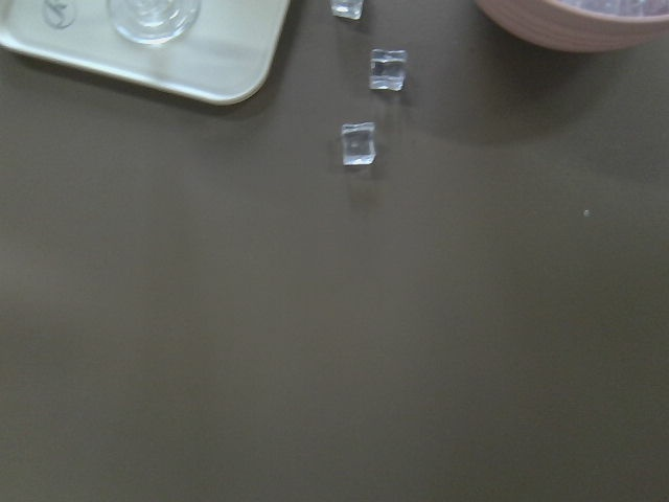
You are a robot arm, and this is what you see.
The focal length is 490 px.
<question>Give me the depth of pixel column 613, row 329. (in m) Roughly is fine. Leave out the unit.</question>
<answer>0.31</answer>
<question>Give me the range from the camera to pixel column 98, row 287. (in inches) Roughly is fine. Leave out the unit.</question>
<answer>12</answer>
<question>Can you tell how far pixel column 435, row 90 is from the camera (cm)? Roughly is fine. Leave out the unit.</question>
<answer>33</answer>
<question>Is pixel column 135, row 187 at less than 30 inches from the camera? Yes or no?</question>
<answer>yes</answer>
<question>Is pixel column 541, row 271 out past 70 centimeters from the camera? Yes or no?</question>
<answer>no</answer>
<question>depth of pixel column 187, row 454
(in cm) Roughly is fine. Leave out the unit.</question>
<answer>30</answer>
